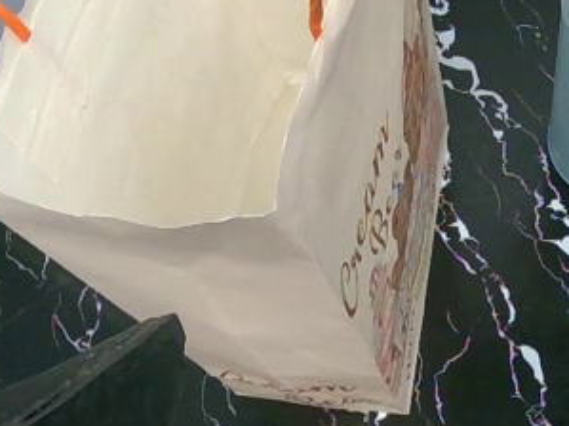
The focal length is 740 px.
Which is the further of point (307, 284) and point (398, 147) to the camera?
point (398, 147)

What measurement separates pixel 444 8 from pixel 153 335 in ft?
1.635

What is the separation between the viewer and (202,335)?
0.345 metres

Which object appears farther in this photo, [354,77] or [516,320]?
[516,320]

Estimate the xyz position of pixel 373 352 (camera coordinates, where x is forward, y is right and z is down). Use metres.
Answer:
(0.336, 0.041, 0.064)

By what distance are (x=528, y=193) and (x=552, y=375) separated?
0.418ft

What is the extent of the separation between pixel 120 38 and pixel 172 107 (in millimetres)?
56

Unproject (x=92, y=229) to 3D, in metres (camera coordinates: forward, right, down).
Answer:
(0.247, -0.060, 0.005)

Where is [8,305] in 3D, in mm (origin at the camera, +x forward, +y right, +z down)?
(550, -190, 65)

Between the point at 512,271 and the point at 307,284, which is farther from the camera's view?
the point at 512,271

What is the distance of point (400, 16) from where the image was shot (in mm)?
315

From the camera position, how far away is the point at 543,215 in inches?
18.72

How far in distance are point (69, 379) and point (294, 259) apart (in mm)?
137

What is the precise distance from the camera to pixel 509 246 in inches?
18.60

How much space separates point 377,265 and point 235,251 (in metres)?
0.101

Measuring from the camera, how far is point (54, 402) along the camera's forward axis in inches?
4.04

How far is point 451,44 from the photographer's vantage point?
1.836 feet

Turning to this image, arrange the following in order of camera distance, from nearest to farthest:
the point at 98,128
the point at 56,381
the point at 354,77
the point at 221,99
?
the point at 56,381, the point at 354,77, the point at 98,128, the point at 221,99

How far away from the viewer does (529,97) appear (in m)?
0.520

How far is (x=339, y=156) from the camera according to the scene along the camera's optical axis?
10.24 inches

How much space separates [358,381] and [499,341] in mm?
121

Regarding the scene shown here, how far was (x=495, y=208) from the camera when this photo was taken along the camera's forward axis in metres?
0.487

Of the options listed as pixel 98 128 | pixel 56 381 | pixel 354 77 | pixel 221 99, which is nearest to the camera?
pixel 56 381
